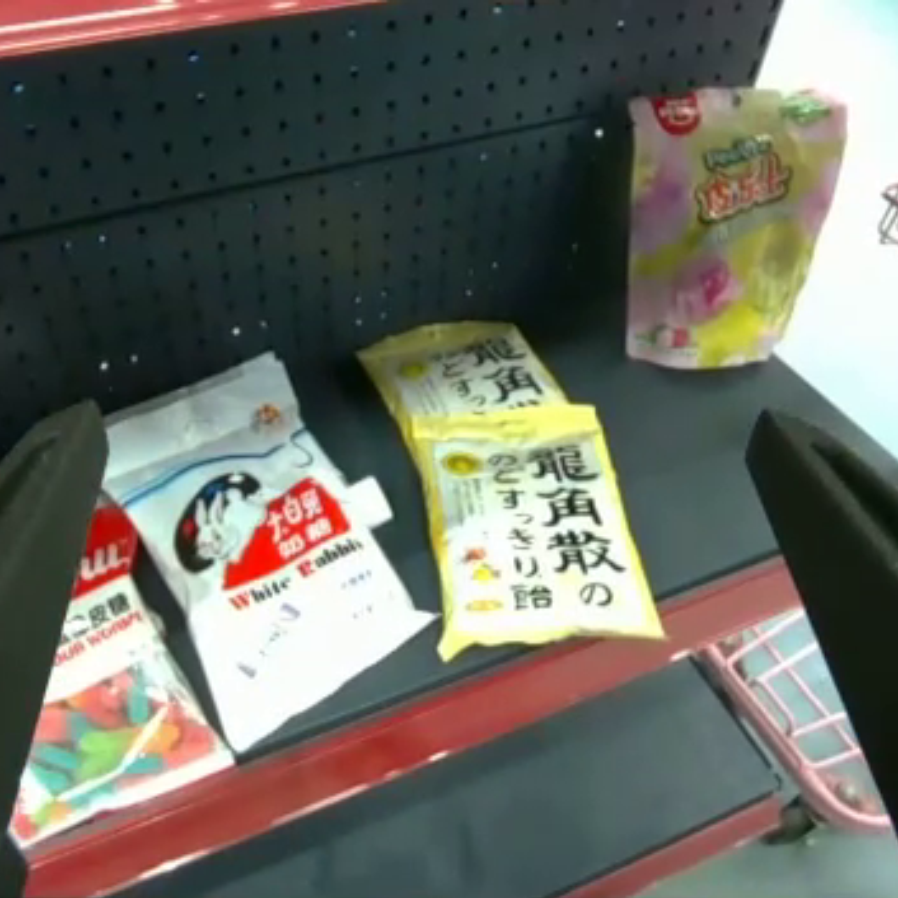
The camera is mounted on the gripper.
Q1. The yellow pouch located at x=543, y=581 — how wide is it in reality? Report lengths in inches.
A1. 4.9 in

